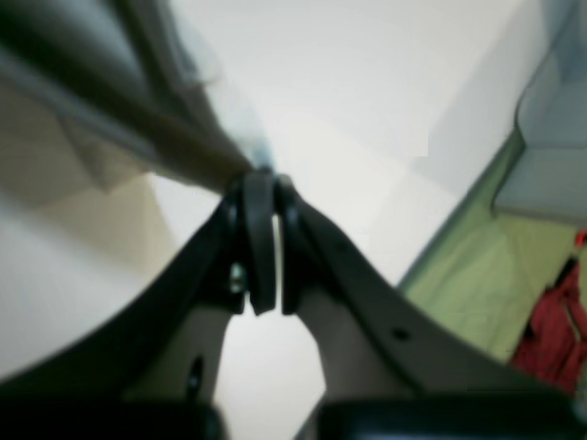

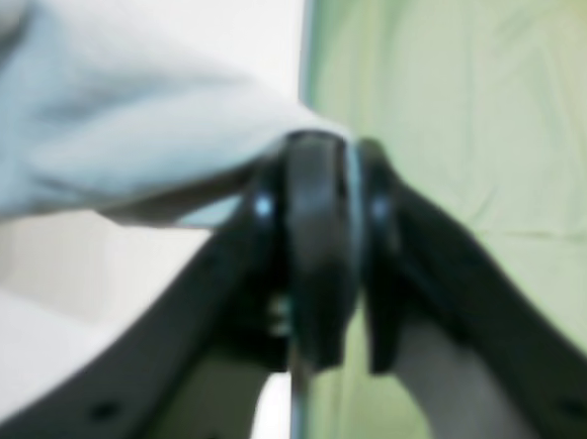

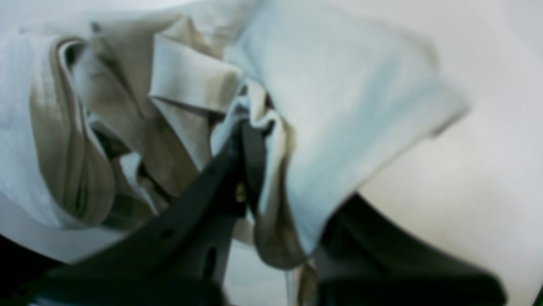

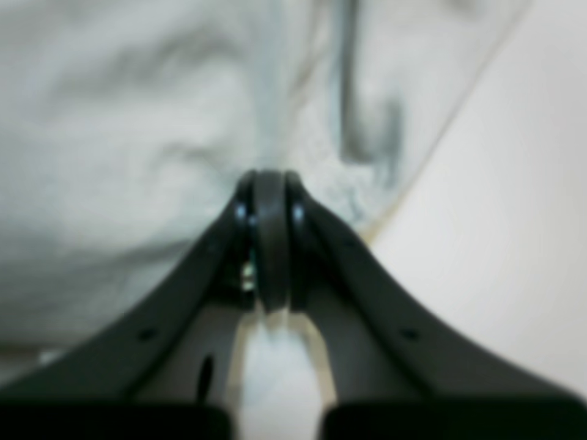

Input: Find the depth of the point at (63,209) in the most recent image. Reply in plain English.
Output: The distance between the camera and the point at (63,209) in the most recent image comes out to 10.7 cm.
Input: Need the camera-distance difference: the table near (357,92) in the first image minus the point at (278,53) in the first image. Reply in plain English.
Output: The depth offset of the table near (357,92) in the first image relative to the point at (278,53) in the first image is 5.0 cm.
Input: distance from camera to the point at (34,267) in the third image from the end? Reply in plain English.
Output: The point at (34,267) in the third image from the end lies at roughly 23.9 cm from the camera.
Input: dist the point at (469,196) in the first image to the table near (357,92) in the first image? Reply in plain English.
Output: In the real scene, the point at (469,196) in the first image and the table near (357,92) in the first image are separated by 22.6 cm, point to point.
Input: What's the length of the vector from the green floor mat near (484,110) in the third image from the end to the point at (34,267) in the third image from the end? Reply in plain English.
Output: Taking depth into account, the green floor mat near (484,110) in the third image from the end and the point at (34,267) in the third image from the end are 30.5 cm apart.
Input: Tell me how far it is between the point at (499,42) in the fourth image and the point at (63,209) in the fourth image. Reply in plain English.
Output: The Euclidean distance from the point at (499,42) in the fourth image to the point at (63,209) in the fourth image measures 17.0 cm.
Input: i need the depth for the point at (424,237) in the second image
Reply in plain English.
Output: Along the camera's viewing axis, the point at (424,237) in the second image is 8.7 cm out.
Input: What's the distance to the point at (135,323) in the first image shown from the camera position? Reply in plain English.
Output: The distance between the lens and the point at (135,323) in the first image shown is 5.8 cm.
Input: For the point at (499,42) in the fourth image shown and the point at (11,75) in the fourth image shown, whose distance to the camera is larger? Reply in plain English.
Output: Measured from the camera, the farther of the point at (499,42) in the fourth image shown and the point at (11,75) in the fourth image shown is the point at (499,42) in the fourth image shown.
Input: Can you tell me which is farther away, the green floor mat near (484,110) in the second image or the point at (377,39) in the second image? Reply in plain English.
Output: In terms of distance to the camera, between the green floor mat near (484,110) in the second image and the point at (377,39) in the second image the larger belongs to the green floor mat near (484,110) in the second image.
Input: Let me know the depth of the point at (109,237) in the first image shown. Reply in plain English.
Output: The depth of the point at (109,237) in the first image shown is 20.1 cm.
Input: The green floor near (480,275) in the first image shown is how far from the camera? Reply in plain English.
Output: Along the camera's viewing axis, the green floor near (480,275) in the first image shown is 47.5 cm out.
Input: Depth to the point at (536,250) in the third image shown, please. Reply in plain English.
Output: Looking through the camera, the point at (536,250) in the third image shown is about 14.9 cm away.
